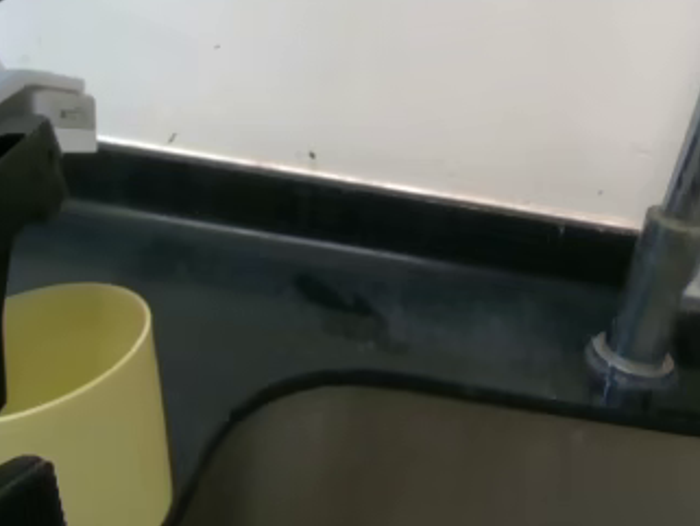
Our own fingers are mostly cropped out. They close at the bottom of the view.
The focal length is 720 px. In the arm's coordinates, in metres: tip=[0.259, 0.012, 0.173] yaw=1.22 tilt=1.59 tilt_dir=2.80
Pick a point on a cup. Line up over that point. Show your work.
Cup: at (59, 417)
Spot straight below the gripper: below the picture
Error right in the picture ≈ -0.095 m
Error up in the picture ≈ 0.090 m
Picture right, in the arm's axes = (cos(yaw), sin(yaw)) = (cos(1.22), sin(1.22)) = (0.344, 0.939)
Picture up, in the arm's axes = (-sin(yaw), cos(yaw)) = (-0.939, 0.344)
Move = error right × picture right + error up × picture up = -0.095 × (0.344, 0.939) + 0.090 × (-0.939, 0.344) = (-0.117, -0.058) m
New position = tip + move = (0.259, 0.012) + (-0.117, -0.058) = (0.142, -0.046) m
Length of the move = √((-0.117)² + (-0.058)²) = 0.131 m
Lined up before moving (within 0.02 m)? 0.131 ≥ 0.02, so no
